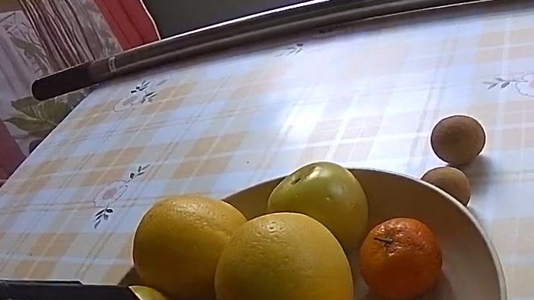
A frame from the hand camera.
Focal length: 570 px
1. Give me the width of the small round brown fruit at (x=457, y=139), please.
2.8 cm
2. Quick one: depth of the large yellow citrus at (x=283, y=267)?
20.8 cm
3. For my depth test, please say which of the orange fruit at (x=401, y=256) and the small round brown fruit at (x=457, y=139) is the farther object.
the small round brown fruit
